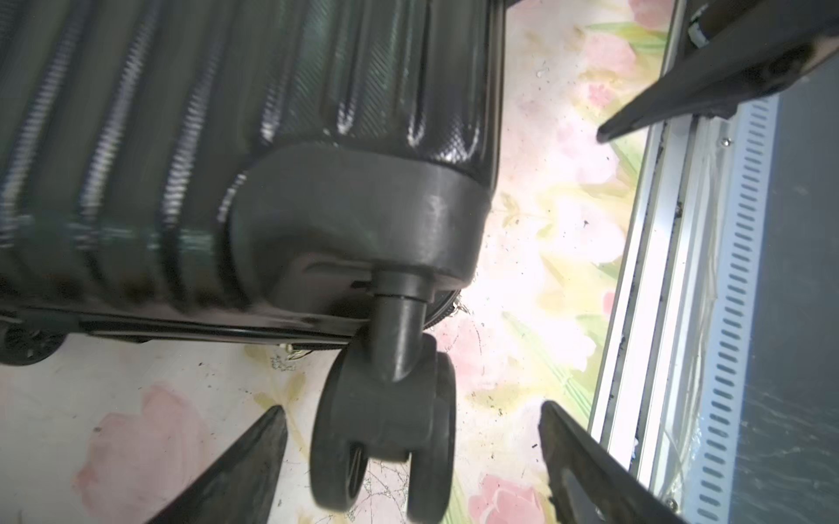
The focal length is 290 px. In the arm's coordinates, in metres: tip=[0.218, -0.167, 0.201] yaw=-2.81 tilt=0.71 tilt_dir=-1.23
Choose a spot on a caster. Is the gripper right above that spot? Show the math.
Caster: pixel (339, 457)
Where the gripper would land: (416, 422)
Offset right in the picture ≈ -0.020 m
Offset up in the picture ≈ -0.003 m
Picture right, in the arm's axes = (cos(yaw), sin(yaw)) = (cos(-2.81), sin(-2.81)) = (-0.946, -0.326)
Picture up, in the arm's axes = (-sin(yaw), cos(yaw)) = (0.326, -0.946)
Move = offset right × picture right + offset up × picture up = -0.020 × (-0.946, -0.326) + (-0.003) × (0.326, -0.946) = (0.018, 0.009) m
New position = tip + move = (0.218, -0.167) + (0.018, 0.009) = (0.236, -0.158) m
Length of the move = √(0.018² + 0.009²) = 0.02012 m
Lined up (within 0.02 m)? 0.02012 ≥ 0.02, so no
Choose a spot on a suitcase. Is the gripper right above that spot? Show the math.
Suitcase: pixel (249, 155)
Where the gripper would land: (416, 422)
Offset right in the picture ≈ -0.045 m
Offset up in the picture ≈ 0.070 m
Picture right, in the arm's axes = (cos(yaw), sin(yaw)) = (cos(-2.81), sin(-2.81)) = (-0.946, -0.326)
Picture up, in the arm's axes = (-sin(yaw), cos(yaw)) = (0.326, -0.946)
Move = offset right × picture right + offset up × picture up = -0.045 × (-0.946, -0.326) + 0.070 × (0.326, -0.946) = (0.065, -0.052) m
New position = tip + move = (0.218, -0.167) + (0.065, -0.052) = (0.283, -0.219) m
Length of the move = √(0.065² + (-0.052)²) = 0.083 m
Lined up (within 0.02 m)? 0.083 ≥ 0.02, so no
